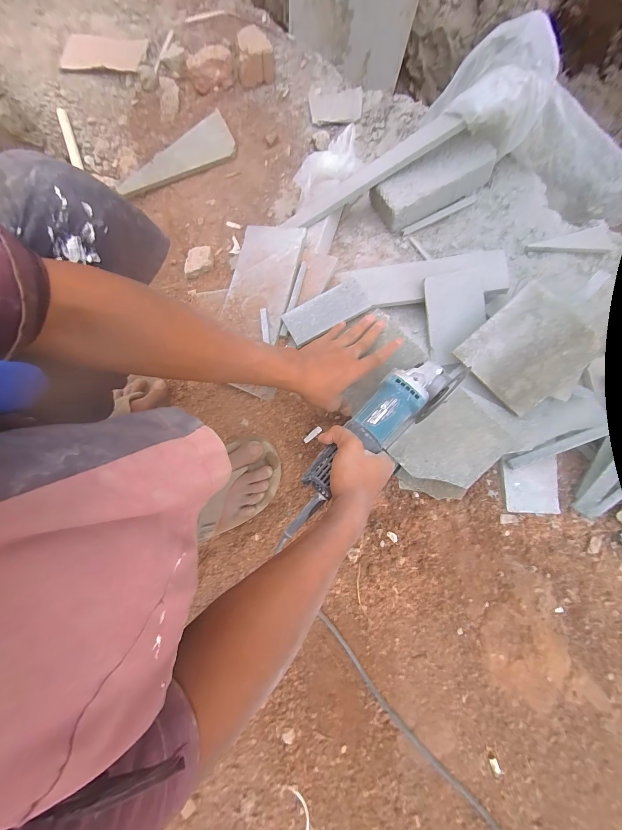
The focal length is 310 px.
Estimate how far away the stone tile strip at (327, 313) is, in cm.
54.7
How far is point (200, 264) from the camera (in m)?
0.655
